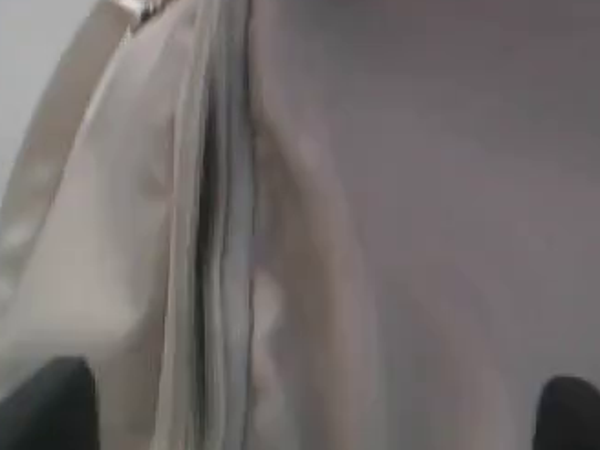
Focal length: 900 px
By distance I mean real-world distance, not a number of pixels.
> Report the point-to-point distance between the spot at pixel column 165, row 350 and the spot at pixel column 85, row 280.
3 cm
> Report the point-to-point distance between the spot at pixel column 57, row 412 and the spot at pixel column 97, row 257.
15 cm
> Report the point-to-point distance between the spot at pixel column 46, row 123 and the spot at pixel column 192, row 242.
14 cm
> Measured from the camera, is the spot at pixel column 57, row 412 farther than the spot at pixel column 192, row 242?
No
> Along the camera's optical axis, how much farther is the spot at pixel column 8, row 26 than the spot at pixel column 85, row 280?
My estimate is 10 cm.
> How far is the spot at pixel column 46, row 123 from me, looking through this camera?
Approximately 34 cm.
